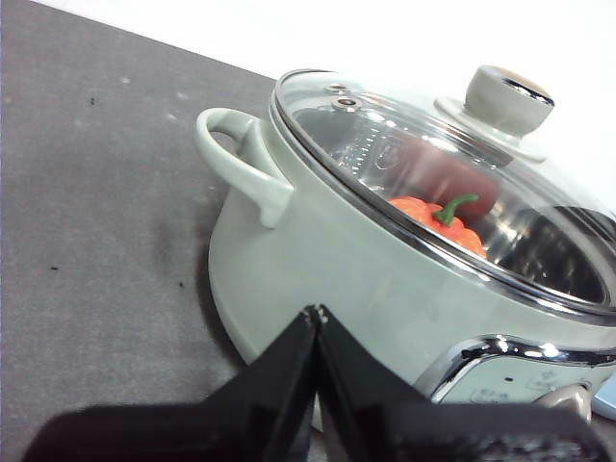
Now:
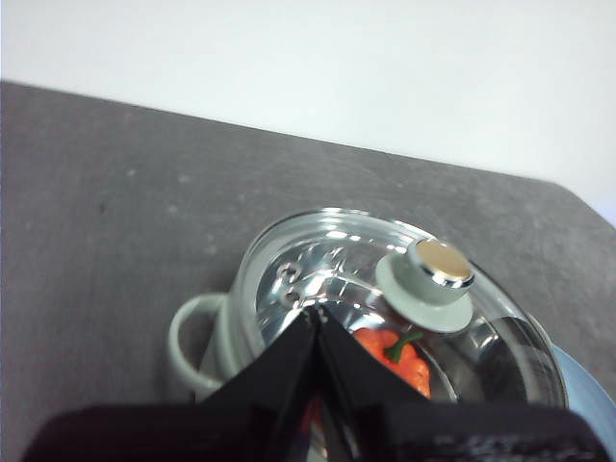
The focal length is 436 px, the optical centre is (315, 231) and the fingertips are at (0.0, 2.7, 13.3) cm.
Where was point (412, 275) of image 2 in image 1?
[493, 88]
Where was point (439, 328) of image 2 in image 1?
[516, 149]
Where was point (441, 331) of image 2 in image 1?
[517, 152]
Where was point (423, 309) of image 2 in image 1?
[497, 135]
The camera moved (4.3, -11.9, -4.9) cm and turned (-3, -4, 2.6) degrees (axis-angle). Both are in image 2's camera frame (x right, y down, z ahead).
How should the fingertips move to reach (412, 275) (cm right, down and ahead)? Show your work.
Same point in image 1: (493, 88)
Lens distortion: small
Without the rotation = (493, 88) rotated by (3, 4, -2.6) degrees = (526, 48)
Disparity in y = 48 - 275 = -227 px
Pixels from centre = 48 - 231 = -183 px
Depth = (focal length * move down - pixels from centre * move ahead) / disparity = (436 * (-11.9) - (-183) * (-4.9)) / (-227) = (-5188.4 - 896.7) / (-227) = -6085.1 / (-227) = 26.8 cm
Right of the camera = (x - centre x) * depth / focal length = (412 - 315) * 26.8 / 436 = 6.0 cm
Down from the camera = (y - centre y) * depth / focal length = (275 - 231) * 26.8 / 436 = 2.7 cm
Offset = (right, down, depth) - fingertips = (6.0, 2.7, 26.8) - (0.0, 2.7, 13.3) = (6.0, 0.0, 13.5) cm
Between the fingers? no
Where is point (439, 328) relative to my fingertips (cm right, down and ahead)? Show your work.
Same point in image 1: (516, 149)
Lens distortion: small
Without the rotation = (516, 149) rotated by (3, 4, -2.6) degrees = (552, 111)
Disparity in y = 111 - 328 = -217 px
Pixels from centre = 111 - 231 = -120 px
Depth = (focal length * move down - pixels from centre * move ahead) / disparity = (436 * (-11.9) - (-120) * (-4.9)) / (-217) = (-5188.4 - 588) / (-217) = -5776.4 / (-217) = 26.6 cm
Right of the camera = (x - centre x) * depth / focal length = (439 - 315) * 26.6 / 436 = 7.6 cm
Down from the camera = (y - centre y) * depth / focal length = (328 - 231) * 26.6 / 436 = 5.9 cm
Offset = (right, down, depth) - fingertips = (7.6, 5.9, 26.6) - (0.0, 2.7, 13.3) = (7.6, 3.2, 13.3) cm
Between the fingers? no
